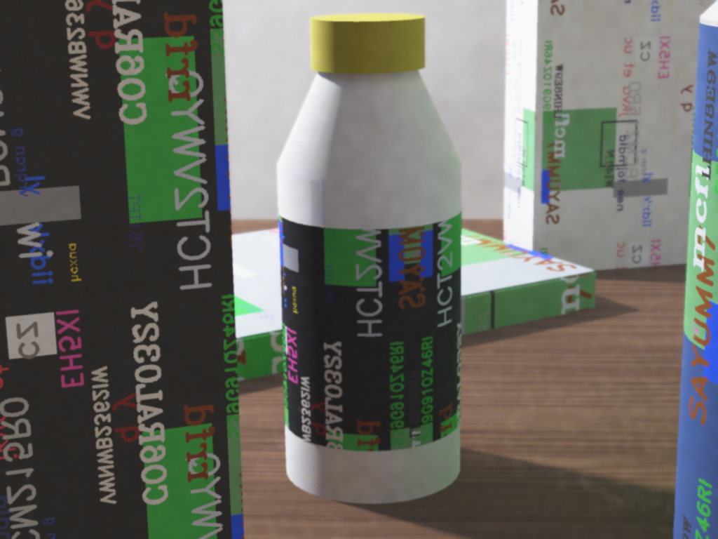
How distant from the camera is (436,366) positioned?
34.4 centimetres

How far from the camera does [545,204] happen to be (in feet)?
1.846

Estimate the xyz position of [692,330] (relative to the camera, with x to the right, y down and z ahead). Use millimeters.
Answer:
(69, 13, 270)

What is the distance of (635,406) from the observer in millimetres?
415

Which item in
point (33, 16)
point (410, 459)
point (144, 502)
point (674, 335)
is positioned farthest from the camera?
point (674, 335)

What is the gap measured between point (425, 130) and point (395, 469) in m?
0.090

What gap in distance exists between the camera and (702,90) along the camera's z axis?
0.850 ft

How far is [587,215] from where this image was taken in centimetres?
56.8

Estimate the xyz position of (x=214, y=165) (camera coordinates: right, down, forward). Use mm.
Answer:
(-22, -16, 196)

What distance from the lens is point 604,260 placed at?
57.5 cm

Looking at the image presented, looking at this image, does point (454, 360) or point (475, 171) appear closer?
point (454, 360)

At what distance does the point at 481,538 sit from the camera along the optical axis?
0.326m

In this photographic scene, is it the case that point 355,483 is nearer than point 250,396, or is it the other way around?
point 355,483

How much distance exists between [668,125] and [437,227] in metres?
0.263

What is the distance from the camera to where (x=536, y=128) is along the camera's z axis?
55.3 centimetres

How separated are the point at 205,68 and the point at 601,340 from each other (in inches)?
12.42

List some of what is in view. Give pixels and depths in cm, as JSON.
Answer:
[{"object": "bottle", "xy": [370, 270], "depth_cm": 33.1}]

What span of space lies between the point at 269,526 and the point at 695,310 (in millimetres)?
128
